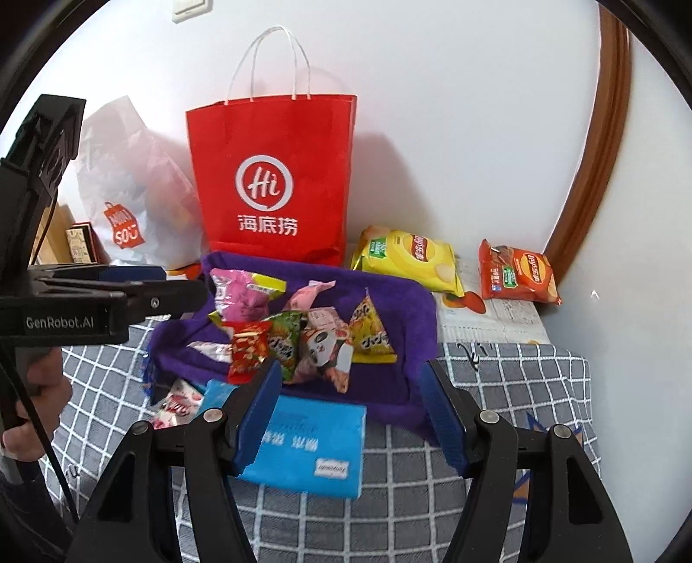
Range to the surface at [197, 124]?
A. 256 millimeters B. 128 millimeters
A

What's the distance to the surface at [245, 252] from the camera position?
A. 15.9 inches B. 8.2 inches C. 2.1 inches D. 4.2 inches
A

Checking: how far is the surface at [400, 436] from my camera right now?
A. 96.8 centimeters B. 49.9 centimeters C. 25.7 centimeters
C

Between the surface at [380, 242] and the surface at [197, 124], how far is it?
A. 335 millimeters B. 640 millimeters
A

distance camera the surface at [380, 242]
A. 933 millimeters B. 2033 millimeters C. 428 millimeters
C

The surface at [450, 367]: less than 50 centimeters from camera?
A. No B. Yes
B

